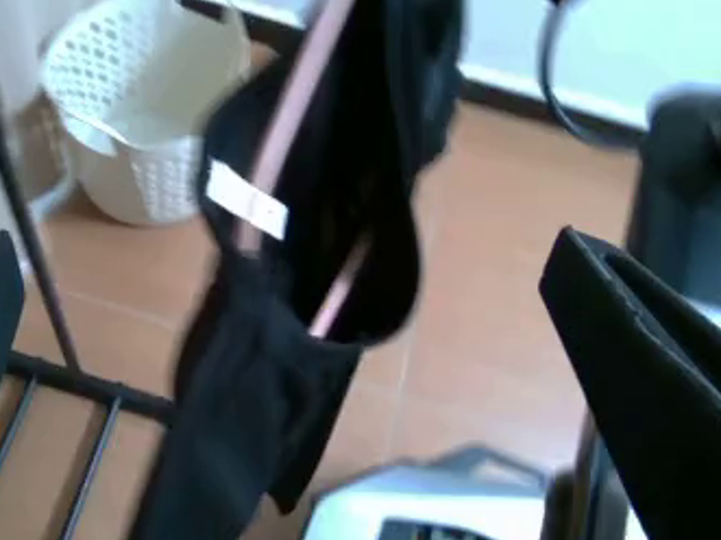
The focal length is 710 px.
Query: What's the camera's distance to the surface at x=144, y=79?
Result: The surface at x=144, y=79 sits about 1.52 m away.
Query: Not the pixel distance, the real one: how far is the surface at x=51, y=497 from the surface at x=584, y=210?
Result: My estimate is 1.33 m.
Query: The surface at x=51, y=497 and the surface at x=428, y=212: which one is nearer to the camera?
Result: The surface at x=51, y=497 is nearer.
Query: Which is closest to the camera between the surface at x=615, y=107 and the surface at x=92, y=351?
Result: Pretty sure it's the surface at x=92, y=351.
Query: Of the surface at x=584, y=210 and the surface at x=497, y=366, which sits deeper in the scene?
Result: It's the surface at x=584, y=210.
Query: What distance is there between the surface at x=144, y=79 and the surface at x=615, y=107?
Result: ~1.11 m
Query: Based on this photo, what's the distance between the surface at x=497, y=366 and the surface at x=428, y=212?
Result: Best guess: 0.38 m.
